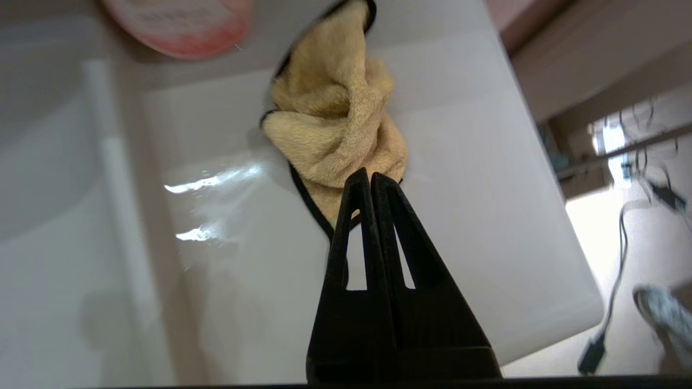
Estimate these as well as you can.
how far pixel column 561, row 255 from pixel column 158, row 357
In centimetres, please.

About 35.8 cm

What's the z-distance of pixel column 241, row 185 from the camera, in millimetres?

About 312 mm

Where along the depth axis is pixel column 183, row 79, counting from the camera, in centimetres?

About 32.2 cm

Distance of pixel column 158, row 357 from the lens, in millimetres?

About 227 mm

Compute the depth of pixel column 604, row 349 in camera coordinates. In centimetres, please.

About 107.5 cm

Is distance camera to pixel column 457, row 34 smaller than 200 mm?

Nope

